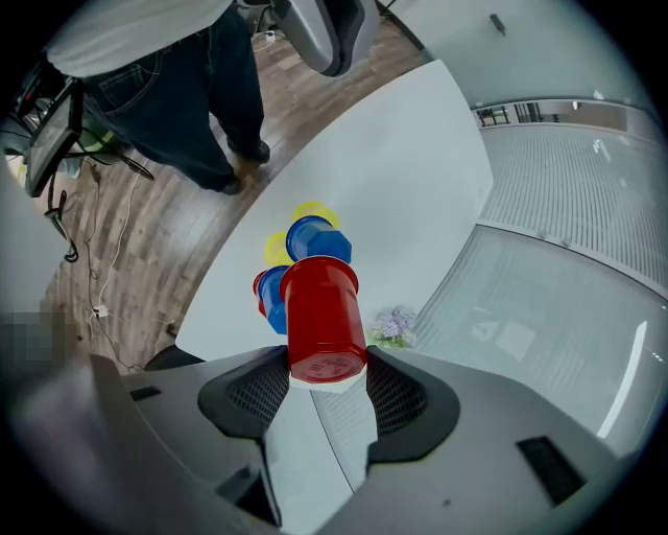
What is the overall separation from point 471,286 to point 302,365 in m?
0.625

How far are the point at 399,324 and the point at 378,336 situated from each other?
7.0 centimetres

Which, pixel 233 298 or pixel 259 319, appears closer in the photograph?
pixel 233 298

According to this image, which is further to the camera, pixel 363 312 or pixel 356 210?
pixel 363 312

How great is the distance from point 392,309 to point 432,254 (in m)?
0.215

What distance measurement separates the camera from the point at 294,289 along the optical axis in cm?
11.9

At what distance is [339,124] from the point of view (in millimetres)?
237

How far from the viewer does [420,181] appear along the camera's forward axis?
34.1cm

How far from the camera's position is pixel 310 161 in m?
0.248

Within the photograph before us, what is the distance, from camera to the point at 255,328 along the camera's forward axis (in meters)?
0.319

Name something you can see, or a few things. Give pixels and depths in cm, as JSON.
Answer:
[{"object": "red cup", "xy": [320, 309], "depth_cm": 10.6}]

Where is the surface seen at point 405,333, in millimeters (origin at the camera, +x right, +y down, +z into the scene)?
(204, 180, 387)

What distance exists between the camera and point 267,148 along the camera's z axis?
2.422ft

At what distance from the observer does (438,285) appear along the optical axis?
519 mm

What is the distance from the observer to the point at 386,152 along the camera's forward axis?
28.7 cm

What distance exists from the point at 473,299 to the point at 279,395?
614 millimetres

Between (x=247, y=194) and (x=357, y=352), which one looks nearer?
(x=357, y=352)

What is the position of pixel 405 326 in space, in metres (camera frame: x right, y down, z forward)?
(0.215, 0.169, 0.412)
